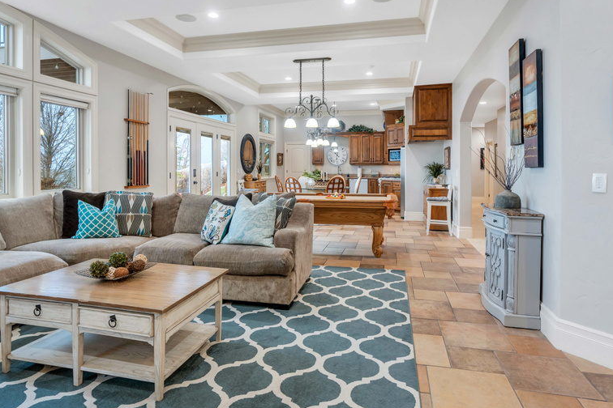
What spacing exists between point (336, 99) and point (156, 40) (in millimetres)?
4457

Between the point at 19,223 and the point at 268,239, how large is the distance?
2.30 metres

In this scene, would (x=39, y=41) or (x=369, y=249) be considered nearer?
(x=39, y=41)

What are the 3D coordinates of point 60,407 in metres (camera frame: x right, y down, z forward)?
(-1.19, 0.98, 1.84)

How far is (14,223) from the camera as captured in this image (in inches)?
133

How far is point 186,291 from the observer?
214cm

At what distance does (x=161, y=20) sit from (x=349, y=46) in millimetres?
2354

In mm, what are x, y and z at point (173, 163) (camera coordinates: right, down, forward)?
(-2236, -681, 6266)

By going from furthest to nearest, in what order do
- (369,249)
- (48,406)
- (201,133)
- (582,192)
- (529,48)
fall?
(201,133) → (369,249) → (529,48) → (582,192) → (48,406)

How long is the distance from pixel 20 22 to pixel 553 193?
16.2ft

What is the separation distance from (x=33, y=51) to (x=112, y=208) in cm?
182

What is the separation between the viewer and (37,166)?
3942 mm

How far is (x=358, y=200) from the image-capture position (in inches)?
195

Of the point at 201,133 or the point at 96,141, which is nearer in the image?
the point at 96,141

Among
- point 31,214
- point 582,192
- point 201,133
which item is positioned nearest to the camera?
point 582,192

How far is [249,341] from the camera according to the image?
2.60 m

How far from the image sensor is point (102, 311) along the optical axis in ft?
6.40

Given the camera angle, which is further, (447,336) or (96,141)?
(96,141)

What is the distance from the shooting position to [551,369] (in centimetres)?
230

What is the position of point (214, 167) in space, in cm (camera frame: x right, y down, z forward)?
(-191, -76, 776)

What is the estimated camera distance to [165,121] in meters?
5.98

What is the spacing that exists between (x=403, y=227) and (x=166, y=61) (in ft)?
16.8

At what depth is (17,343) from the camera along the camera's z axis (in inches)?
99.2
